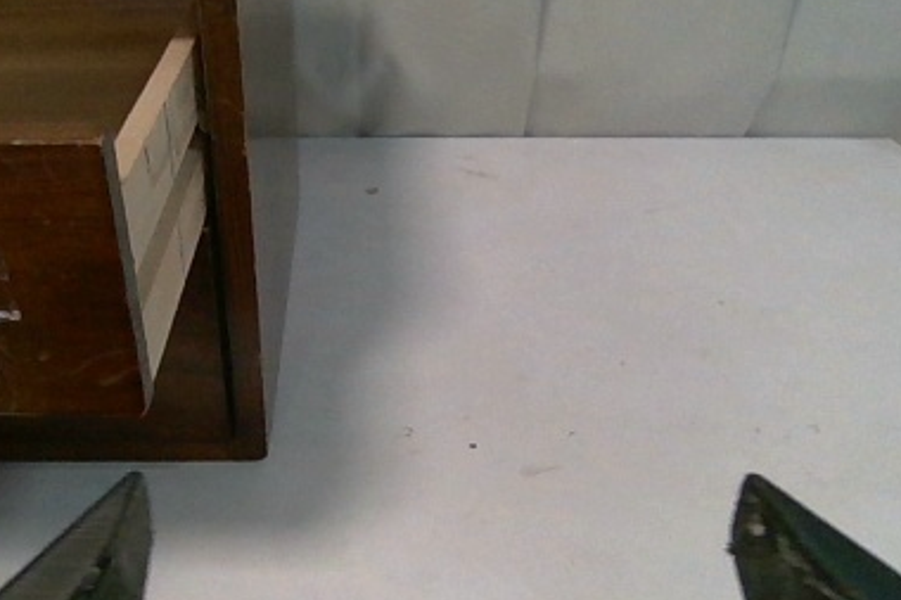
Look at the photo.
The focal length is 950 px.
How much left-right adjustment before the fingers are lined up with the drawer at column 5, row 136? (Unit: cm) Left: 8.2 cm
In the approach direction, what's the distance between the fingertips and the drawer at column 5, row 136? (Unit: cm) 11.7 cm
